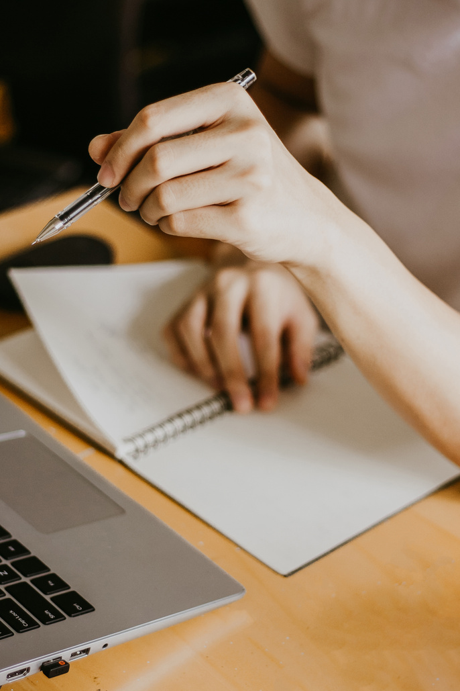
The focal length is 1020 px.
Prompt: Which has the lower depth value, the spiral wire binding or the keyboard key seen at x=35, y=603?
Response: The keyboard key.

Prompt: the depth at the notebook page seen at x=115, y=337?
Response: ~73.5 cm.

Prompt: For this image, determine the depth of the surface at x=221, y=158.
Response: ~51.9 cm.

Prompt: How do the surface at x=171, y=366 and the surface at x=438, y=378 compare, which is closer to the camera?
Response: The surface at x=438, y=378.

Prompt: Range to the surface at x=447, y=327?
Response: ~62.3 cm.

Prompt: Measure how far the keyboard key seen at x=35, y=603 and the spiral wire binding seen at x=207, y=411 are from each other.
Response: ~20.5 cm.

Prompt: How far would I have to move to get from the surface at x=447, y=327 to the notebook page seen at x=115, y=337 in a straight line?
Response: ~24.4 cm.

